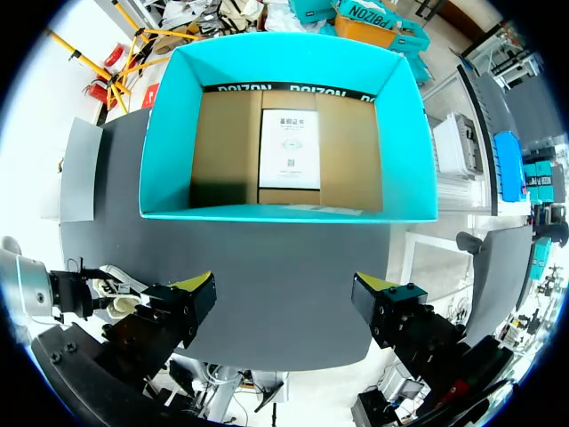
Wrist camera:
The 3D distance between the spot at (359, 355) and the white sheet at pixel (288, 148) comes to 54 cm.
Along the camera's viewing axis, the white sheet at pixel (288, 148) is 35 cm out.
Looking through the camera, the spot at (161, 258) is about 35 cm away.
